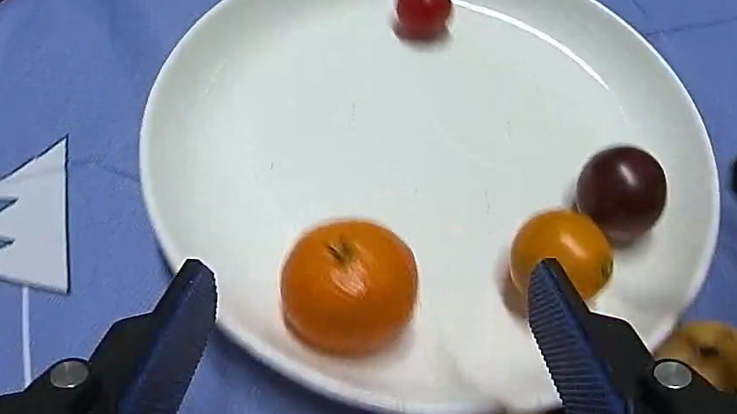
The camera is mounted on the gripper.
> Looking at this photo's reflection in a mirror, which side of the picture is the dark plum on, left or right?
Left
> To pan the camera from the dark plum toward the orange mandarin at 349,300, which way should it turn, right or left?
Left
